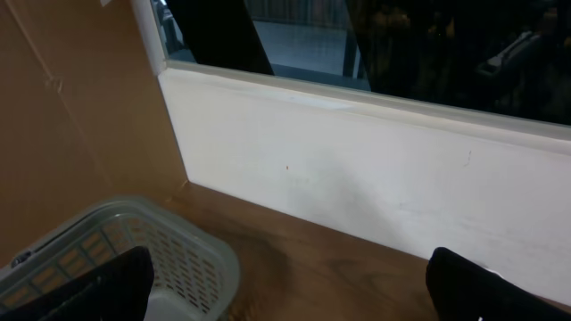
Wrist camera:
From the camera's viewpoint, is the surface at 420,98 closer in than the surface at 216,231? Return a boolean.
True

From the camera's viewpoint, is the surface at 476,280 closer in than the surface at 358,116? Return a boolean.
True

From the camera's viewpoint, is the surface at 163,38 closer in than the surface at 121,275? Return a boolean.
False

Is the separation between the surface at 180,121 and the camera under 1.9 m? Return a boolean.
True

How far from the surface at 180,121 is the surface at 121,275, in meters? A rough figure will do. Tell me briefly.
Best guess: 0.75 m.

